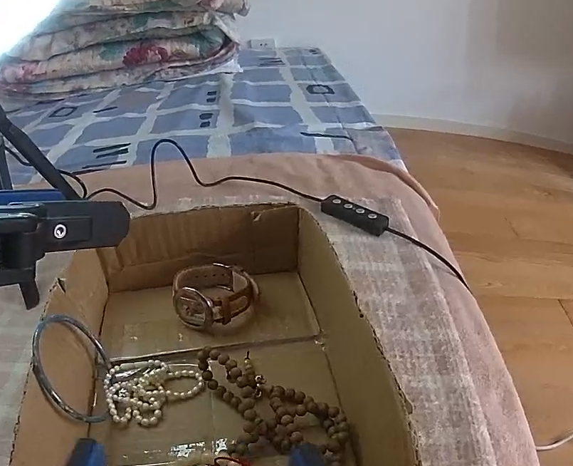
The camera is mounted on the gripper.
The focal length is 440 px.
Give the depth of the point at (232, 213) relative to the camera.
about 324 mm
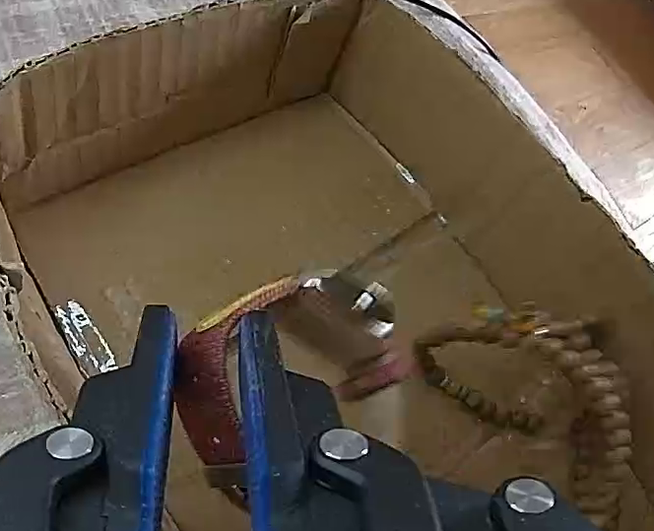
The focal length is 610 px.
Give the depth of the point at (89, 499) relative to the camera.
about 71 mm
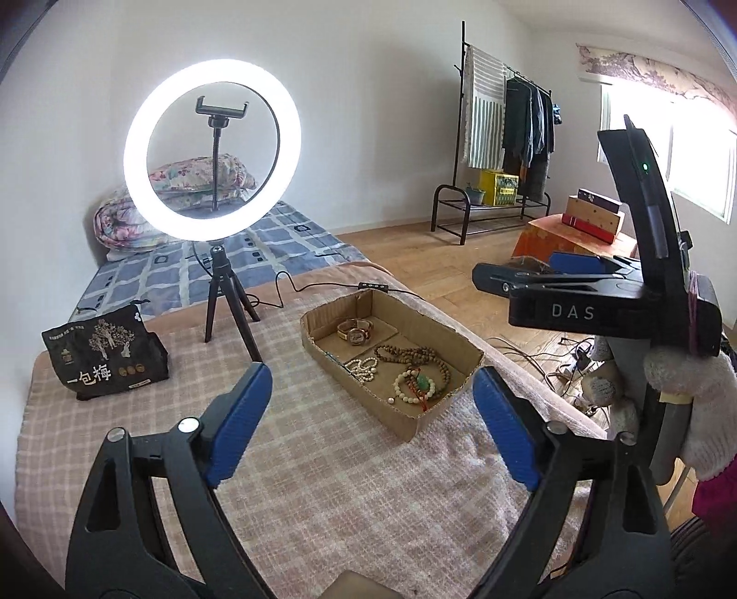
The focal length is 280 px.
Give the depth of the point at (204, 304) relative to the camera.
about 576 mm
